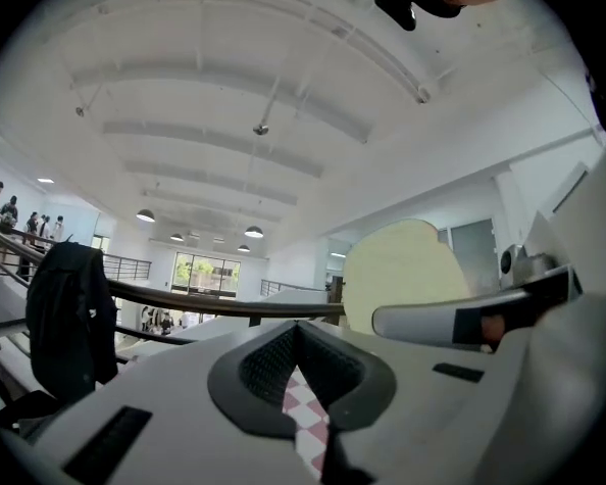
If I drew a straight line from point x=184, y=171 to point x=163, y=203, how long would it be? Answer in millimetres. 2045 mm
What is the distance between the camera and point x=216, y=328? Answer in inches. 68.9 in
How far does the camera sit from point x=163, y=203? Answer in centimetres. 419.7 cm
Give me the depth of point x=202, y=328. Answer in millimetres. 1673 mm
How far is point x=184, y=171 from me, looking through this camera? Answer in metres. 3.267 m
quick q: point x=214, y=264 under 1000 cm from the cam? Yes
